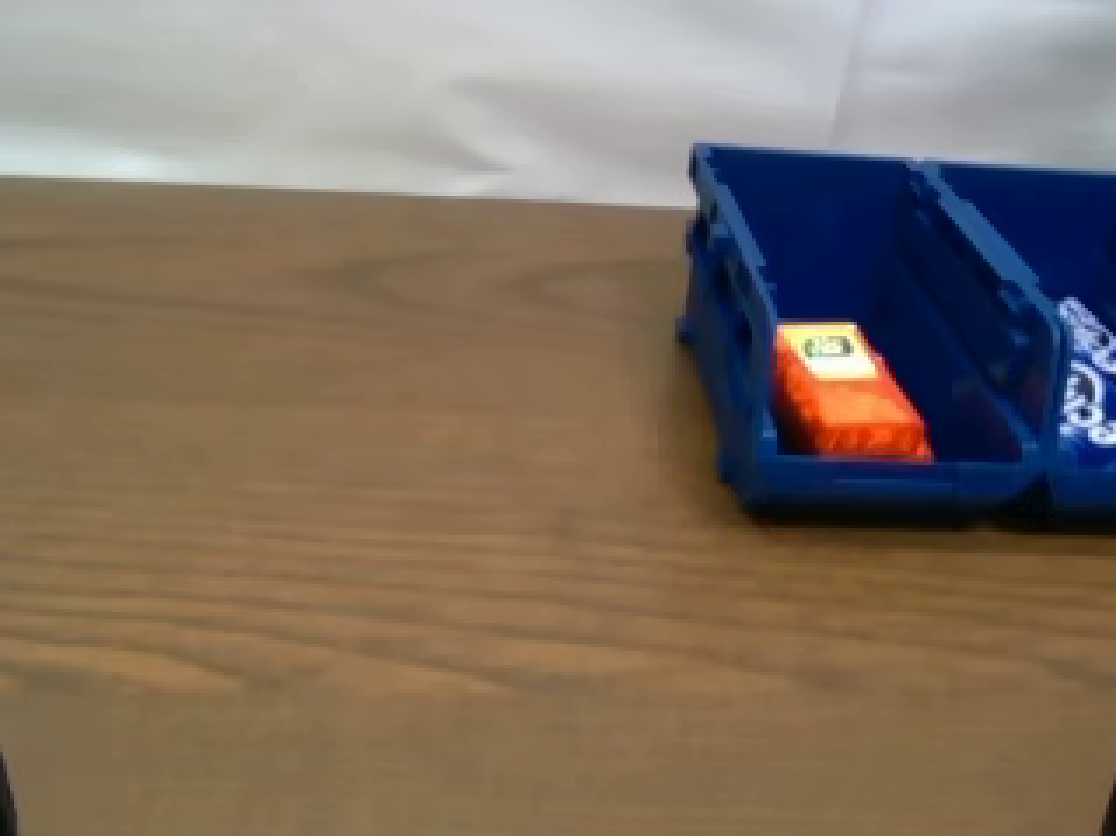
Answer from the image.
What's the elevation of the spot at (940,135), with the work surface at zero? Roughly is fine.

Around 5 centimeters

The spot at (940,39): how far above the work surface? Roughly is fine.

Around 10 centimeters

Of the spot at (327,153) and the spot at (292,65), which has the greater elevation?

The spot at (292,65)

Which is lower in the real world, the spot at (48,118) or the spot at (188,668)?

The spot at (188,668)

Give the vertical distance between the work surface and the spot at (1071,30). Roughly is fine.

Around 11 centimeters

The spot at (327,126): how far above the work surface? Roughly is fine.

Around 4 centimeters

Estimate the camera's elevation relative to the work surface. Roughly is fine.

Around 25 centimeters

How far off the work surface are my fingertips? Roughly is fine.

Around 17 centimeters

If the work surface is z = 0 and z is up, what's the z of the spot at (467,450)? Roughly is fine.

Around 0 centimeters

